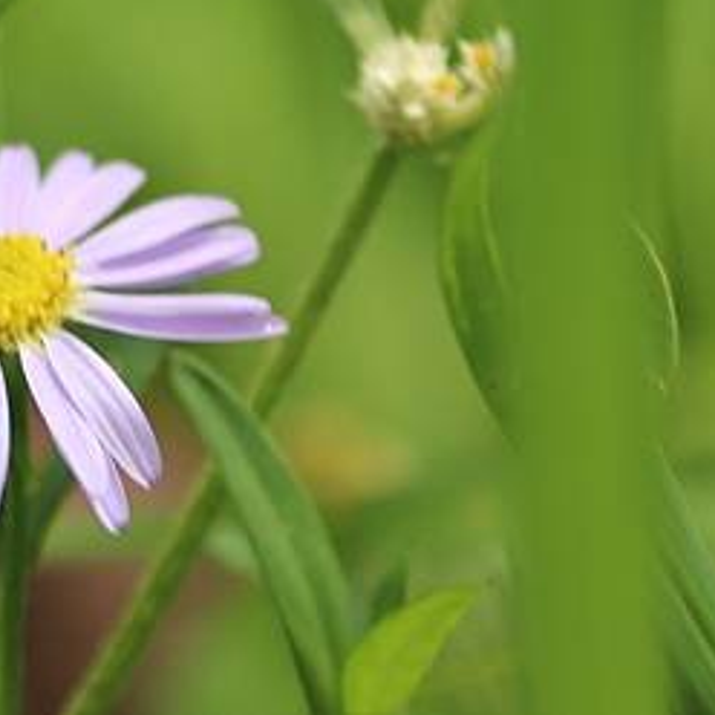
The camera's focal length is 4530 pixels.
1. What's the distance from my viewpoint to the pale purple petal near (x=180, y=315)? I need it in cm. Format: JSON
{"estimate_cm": 24}
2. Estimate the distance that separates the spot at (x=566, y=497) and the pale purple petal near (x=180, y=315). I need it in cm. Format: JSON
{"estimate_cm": 6}
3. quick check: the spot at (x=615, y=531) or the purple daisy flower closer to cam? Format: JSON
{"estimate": "spot at (x=615, y=531)"}
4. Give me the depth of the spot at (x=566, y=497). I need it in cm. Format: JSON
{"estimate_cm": 18}
